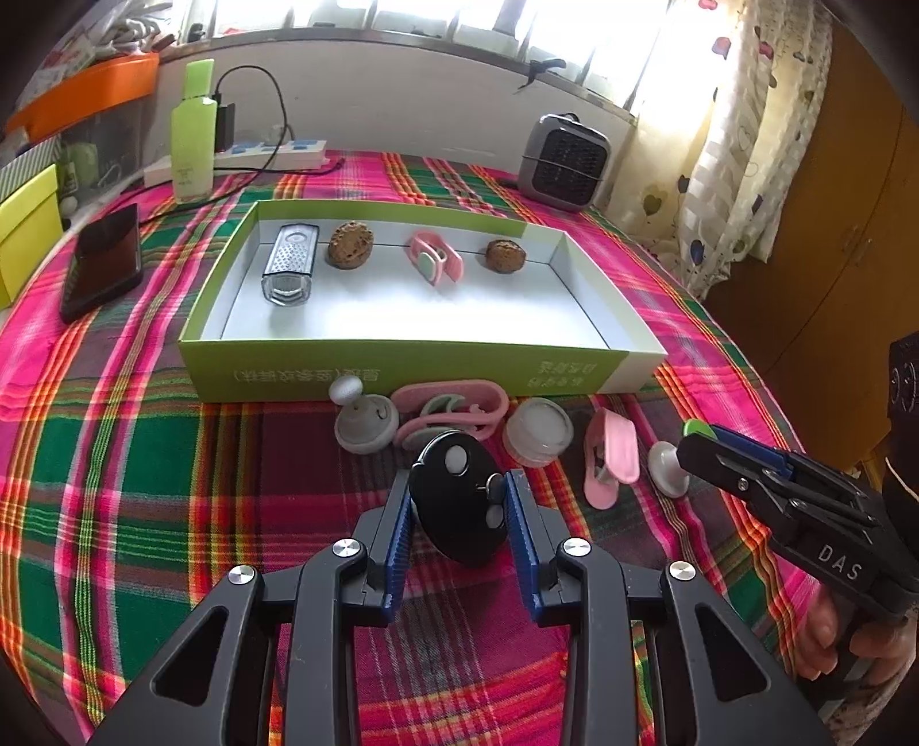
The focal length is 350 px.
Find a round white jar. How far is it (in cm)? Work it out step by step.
Pixel: (539, 431)
Edges: (512, 457), (561, 408)
Size in the image = sqrt((561 - 512)**2 + (457 - 408)**2) = 69 px
True size ~ 3.1 cm
Distance = focal length * true size / size in the image = 350 * 3.1 / 69 = 15.7 cm
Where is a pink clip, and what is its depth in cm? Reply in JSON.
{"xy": [436, 257], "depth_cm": 21.2}
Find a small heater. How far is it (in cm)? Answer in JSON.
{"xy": [566, 160], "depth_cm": 38.4}
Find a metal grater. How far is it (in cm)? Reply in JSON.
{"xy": [288, 264], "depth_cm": 16.2}
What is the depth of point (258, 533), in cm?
10.2
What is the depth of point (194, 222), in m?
0.22
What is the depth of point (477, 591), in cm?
11.0
